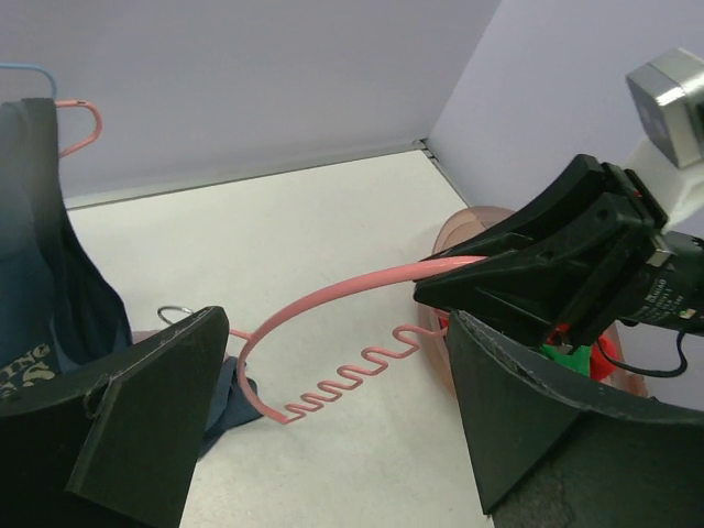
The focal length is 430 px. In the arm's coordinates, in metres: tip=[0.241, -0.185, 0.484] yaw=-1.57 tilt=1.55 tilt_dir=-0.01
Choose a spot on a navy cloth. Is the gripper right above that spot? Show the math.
Navy cloth: pixel (62, 316)
Spot straight below the gripper: (228, 517)
Gap right in the picture ≈ -0.188 m
Gap up in the picture ≈ 0.125 m
Picture right, in the arm's axes = (cos(yaw), sin(yaw)) = (cos(-1.57), sin(-1.57)) = (0.001, -1.000)
Picture up, in the arm's axes = (-sin(yaw), cos(yaw)) = (1.000, 0.001)
Move = gap right · picture right + gap up · picture up = -0.188 · (0.001, -1.000) + 0.125 · (1.000, 0.001) = (0.125, 0.188) m
Goal = tip + move = (0.241, -0.185) + (0.125, 0.188) = (0.366, 0.003) m
Length of the move = √(0.125² + 0.188²) = 0.226 m
Lined up (within 0.02 m)? 0.226 ≥ 0.02, so no
